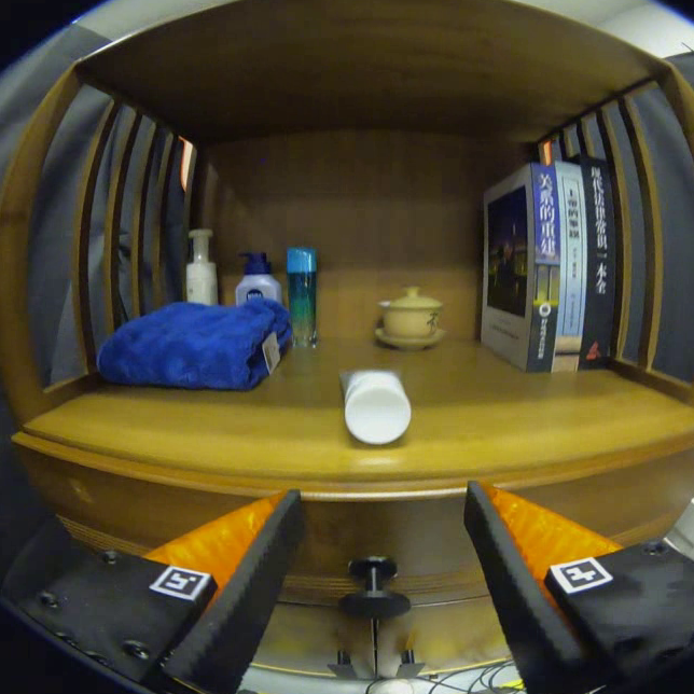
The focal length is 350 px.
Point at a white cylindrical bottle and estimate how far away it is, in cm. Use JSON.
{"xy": [376, 405], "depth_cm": 19.7}
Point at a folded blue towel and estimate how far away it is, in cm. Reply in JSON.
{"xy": [192, 346], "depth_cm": 28.0}
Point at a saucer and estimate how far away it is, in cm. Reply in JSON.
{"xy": [411, 343], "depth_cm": 44.3}
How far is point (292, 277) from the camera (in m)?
0.46
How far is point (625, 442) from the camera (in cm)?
18.7
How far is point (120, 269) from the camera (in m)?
0.31
